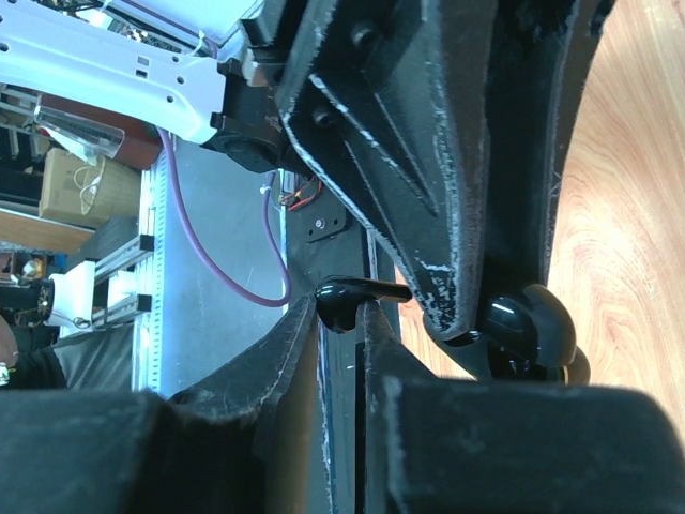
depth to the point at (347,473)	43.3 cm.
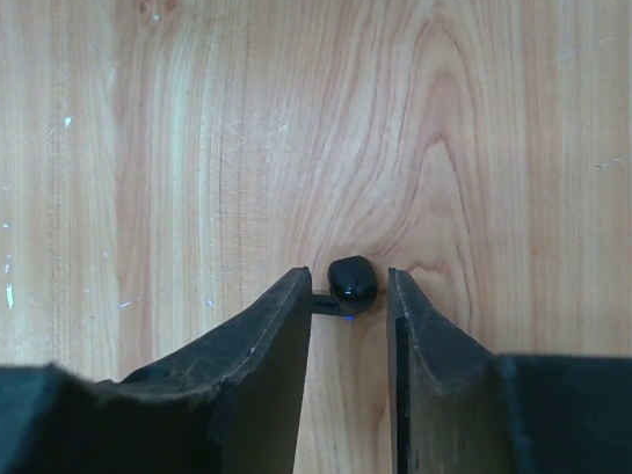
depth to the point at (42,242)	19.7 cm.
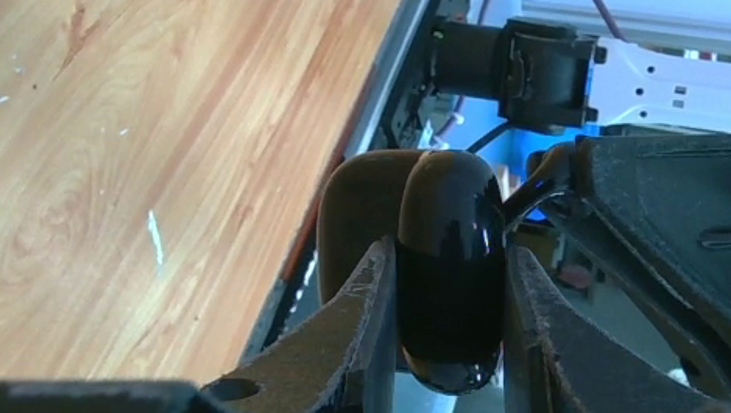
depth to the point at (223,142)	34.3 cm.
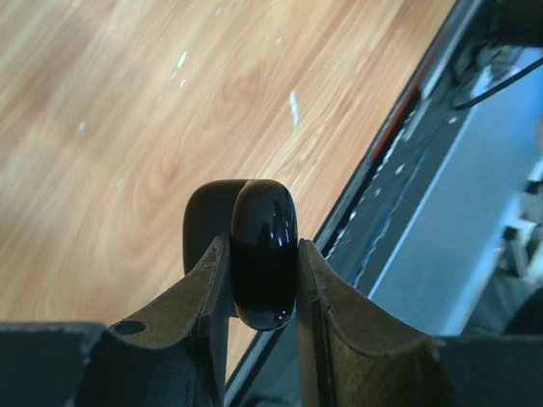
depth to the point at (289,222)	13.8 cm.
